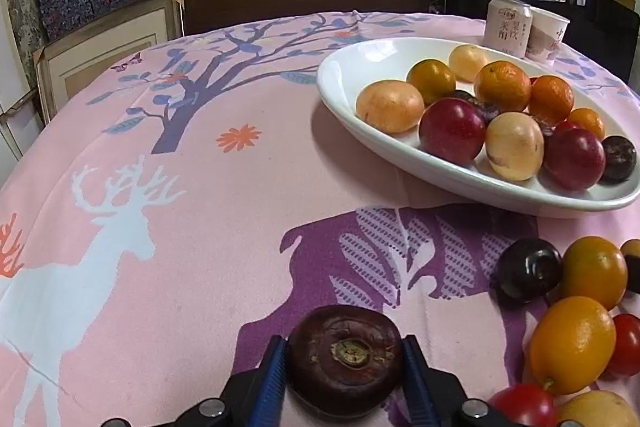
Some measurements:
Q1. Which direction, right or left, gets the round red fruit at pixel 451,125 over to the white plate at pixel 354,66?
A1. Left.

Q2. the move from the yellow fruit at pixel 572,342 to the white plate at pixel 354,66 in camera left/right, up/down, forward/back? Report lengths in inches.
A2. Left 2.9 in / up 7.3 in / forward 5.5 in.

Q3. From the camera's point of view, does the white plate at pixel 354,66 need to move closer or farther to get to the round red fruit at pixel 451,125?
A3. Closer.

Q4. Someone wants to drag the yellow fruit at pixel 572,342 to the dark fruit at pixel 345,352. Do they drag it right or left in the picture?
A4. Left.

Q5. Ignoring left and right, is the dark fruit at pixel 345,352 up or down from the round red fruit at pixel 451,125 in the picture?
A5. Down.

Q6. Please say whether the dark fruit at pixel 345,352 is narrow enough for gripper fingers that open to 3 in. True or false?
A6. True.

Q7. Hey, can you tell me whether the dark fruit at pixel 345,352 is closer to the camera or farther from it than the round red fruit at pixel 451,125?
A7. Closer.

